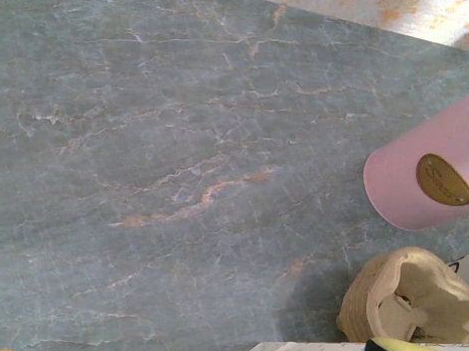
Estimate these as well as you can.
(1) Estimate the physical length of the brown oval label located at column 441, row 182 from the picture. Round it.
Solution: about 0.06m
